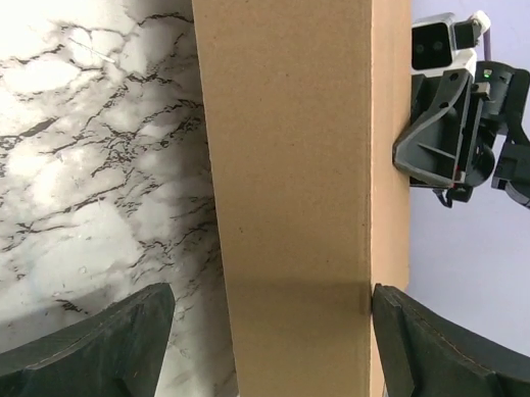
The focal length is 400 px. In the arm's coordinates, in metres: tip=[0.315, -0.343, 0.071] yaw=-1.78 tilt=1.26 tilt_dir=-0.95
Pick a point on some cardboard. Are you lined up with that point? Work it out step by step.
Cardboard: at (307, 76)
Spot straight below the gripper: (236, 290)
Error right in the picture ≈ -0.007 m (as if seen from straight overhead; perspective puts the point's pixel right of the landing spot)
Error up in the picture ≈ 0.074 m
Picture right, in the arm's axes = (cos(yaw), sin(yaw)) = (cos(-1.78), sin(-1.78)) = (-0.208, -0.978)
Picture up, in the arm's axes = (-sin(yaw), cos(yaw)) = (0.978, -0.208)
Move = error right · picture right + error up · picture up = -0.007 · (-0.208, -0.978) + 0.074 · (0.978, -0.208) = (0.074, -0.009) m
Goal = tip + move = (0.315, -0.343) + (0.074, -0.009) = (0.389, -0.352) m
Distance to move = √(0.074² + (-0.009)²) = 0.075 m
Lined up (within 0.02 m)? 0.075 ≥ 0.02, so no
